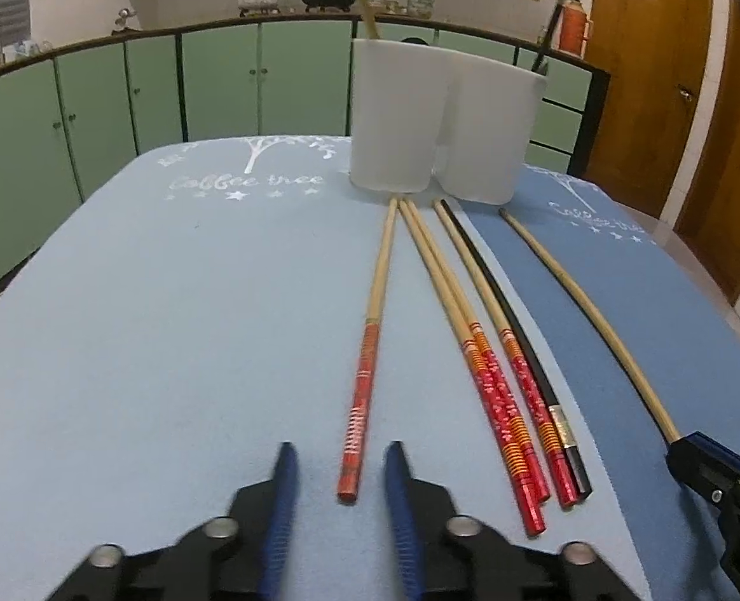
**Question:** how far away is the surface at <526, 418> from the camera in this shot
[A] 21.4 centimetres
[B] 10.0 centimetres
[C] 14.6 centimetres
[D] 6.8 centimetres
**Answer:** C

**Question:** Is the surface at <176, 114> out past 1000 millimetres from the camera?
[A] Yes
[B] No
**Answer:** A

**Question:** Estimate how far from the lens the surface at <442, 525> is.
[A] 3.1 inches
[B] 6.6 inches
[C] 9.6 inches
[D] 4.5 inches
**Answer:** A

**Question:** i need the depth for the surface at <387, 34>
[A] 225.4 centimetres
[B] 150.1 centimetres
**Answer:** B

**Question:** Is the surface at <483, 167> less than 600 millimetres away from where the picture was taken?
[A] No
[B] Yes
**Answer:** B

